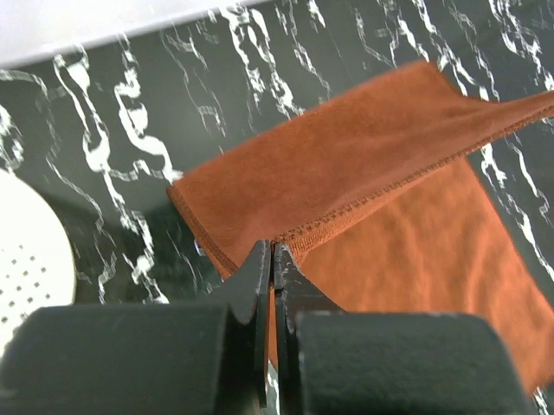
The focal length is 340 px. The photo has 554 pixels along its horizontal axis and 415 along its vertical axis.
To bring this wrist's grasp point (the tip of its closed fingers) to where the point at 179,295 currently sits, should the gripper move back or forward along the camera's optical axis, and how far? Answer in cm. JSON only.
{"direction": "forward", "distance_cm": 13.6}

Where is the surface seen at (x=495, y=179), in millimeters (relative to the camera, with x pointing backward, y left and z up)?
(-380, -247, 36)

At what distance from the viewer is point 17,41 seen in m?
0.269

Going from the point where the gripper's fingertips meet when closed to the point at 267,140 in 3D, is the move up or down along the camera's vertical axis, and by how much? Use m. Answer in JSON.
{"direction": "up", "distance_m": 0.086}

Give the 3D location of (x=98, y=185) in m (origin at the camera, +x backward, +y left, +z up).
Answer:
(-0.283, 0.152, 0.021)

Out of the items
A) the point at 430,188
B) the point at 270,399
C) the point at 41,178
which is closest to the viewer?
the point at 270,399

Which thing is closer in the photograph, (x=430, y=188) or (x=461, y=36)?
(x=430, y=188)

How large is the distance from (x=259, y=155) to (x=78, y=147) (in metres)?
0.155

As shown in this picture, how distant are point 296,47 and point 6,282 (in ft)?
1.069

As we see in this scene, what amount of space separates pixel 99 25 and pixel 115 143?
10.3cm

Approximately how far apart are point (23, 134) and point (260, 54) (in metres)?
0.221

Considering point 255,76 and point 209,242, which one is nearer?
point 209,242

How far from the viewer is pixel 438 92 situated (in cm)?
36.8

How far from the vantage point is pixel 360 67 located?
1.178 ft

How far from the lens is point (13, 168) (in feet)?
0.884

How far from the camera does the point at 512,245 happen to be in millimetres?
373

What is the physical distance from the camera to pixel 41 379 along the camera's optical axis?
0.097 feet

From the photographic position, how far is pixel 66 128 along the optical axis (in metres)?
0.283

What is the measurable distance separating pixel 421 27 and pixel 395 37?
0.134 feet

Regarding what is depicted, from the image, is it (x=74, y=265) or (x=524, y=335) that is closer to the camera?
(x=74, y=265)

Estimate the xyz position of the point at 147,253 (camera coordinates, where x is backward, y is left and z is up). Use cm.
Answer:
(-28.4, 11.0, -3.6)

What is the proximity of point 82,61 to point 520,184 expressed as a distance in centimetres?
47.4

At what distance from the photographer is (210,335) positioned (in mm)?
34

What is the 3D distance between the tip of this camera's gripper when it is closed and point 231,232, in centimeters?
14.0

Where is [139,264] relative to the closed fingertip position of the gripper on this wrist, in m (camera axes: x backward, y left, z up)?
(-0.132, 0.114, -0.026)

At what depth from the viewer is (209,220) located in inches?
11.35

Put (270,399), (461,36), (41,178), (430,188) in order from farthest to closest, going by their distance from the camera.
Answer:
(461,36) > (430,188) > (41,178) > (270,399)
